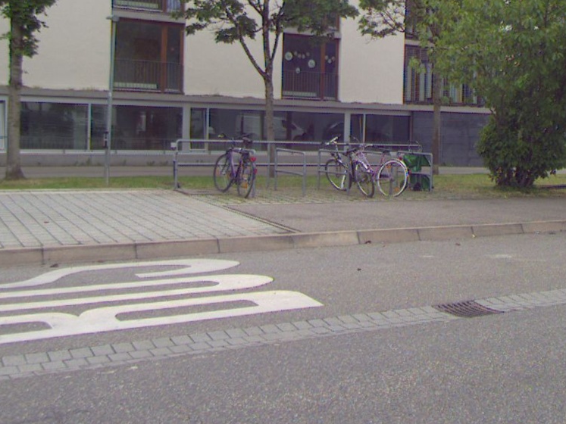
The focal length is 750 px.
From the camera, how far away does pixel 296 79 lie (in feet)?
104

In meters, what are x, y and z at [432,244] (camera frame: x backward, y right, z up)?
(-9.55, 1.92, -0.40)

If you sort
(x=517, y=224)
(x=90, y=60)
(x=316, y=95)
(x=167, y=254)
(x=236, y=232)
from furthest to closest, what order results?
(x=316, y=95) > (x=90, y=60) > (x=517, y=224) > (x=236, y=232) > (x=167, y=254)

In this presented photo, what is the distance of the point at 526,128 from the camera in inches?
623

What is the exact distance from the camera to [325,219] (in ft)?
33.4

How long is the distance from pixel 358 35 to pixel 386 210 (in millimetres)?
19492

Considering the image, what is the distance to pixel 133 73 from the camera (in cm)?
2847

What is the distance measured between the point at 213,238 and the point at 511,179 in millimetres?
9517

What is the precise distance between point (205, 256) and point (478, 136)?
31.8 feet

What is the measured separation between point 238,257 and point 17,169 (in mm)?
13186

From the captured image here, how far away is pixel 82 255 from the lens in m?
8.26

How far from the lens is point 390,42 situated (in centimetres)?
3034

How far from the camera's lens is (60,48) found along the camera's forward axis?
2432 cm

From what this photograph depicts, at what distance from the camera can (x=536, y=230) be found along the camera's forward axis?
11.0m

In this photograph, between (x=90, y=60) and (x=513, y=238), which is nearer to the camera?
(x=513, y=238)

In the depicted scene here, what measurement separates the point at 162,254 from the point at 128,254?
0.37 metres

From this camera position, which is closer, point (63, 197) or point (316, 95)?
point (63, 197)

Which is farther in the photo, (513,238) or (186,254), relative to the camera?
(513,238)

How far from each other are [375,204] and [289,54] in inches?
797

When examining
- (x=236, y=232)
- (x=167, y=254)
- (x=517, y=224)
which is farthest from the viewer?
(x=517, y=224)

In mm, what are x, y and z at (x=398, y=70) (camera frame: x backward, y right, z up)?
(-30673, 4874, 5685)

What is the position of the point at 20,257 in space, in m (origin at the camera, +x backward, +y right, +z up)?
(-7.95, -2.69, -0.43)

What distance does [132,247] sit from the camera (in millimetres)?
8515
